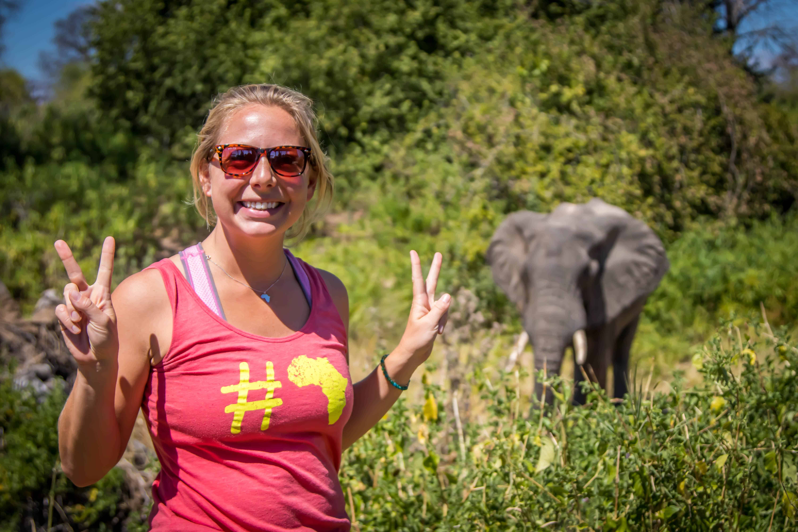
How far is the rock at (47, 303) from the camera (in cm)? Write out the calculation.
Endpoints: (54, 289), (41, 322)
Actual span ~ 26.1 cm
Apparent span = sqrt((54 - 41)**2 + (322 - 289)**2) = 35 px
Focal length ~ 660 px
Depth = focal length * actual span / apparent span = 660 * 26.1 / 35 = 492.2 cm
